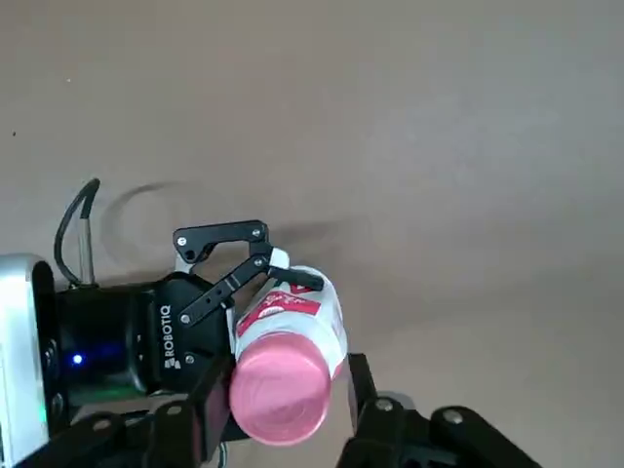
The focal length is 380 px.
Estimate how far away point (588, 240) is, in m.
0.348
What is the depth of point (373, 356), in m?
0.345
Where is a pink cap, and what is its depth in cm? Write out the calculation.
Position in the image: (280, 385)
Opposite edges: (280, 333), (280, 445)
Span in pixels = 445 - 333 = 112 px
Physical span ≈ 4.1 cm
Depth = focal length × physical span / span in pixels = 380 × 4.1 / 112 = 13.9 cm
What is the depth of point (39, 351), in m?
0.193
